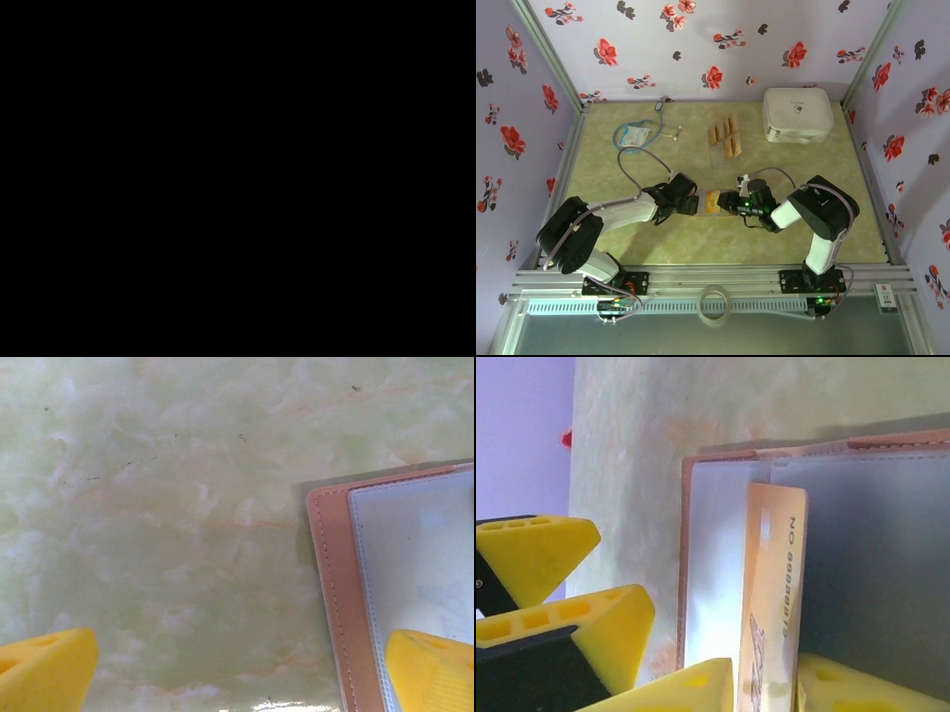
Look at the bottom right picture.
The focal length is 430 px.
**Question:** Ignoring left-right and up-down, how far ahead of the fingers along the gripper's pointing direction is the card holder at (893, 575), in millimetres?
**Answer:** Approximately 6mm.

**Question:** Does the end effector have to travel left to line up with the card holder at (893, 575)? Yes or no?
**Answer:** No.

